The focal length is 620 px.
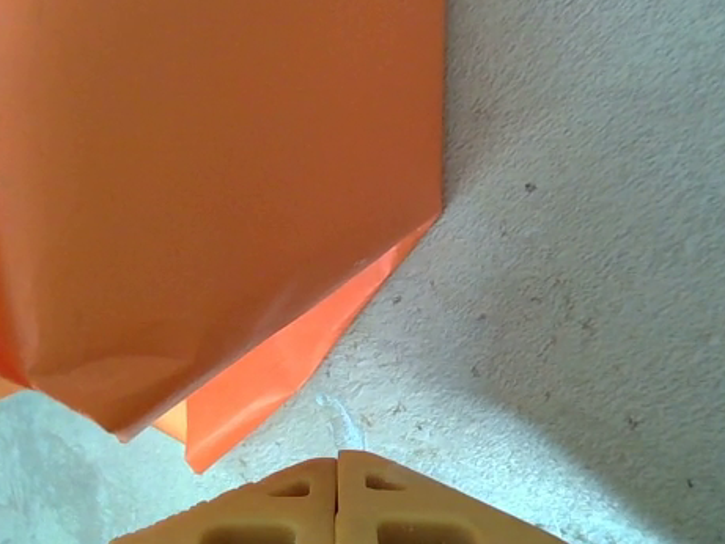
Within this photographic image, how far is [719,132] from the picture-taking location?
7.6 centimetres

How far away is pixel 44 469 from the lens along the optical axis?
0.238 metres

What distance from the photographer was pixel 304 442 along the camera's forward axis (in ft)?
0.447

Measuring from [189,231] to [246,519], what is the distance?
0.035 metres

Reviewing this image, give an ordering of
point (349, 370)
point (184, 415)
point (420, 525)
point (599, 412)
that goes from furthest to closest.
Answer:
point (184, 415), point (349, 370), point (599, 412), point (420, 525)

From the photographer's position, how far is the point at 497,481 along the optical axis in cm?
10.6

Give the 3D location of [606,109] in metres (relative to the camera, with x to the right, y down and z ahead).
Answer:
(0.033, -0.022, 0.084)

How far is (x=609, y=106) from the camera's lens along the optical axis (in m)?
0.084

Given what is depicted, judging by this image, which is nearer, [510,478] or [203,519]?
[203,519]

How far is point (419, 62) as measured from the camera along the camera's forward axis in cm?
8.9

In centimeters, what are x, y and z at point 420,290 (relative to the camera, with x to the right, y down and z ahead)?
(1.0, 0.3, 10.9)

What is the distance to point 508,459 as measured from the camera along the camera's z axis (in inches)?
4.10

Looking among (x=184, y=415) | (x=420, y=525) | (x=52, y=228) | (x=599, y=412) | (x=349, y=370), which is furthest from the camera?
(x=184, y=415)

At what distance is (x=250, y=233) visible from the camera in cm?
6.9

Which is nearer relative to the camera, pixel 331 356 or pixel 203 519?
pixel 203 519

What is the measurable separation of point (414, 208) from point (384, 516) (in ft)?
0.147

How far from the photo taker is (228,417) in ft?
0.456

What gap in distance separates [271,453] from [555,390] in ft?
0.243

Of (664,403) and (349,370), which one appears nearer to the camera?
(664,403)

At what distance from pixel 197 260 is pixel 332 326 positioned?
0.061 metres

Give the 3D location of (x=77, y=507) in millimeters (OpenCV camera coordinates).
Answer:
(-105, 87, 224)

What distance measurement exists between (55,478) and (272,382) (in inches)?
5.94

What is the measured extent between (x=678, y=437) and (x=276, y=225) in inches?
2.45
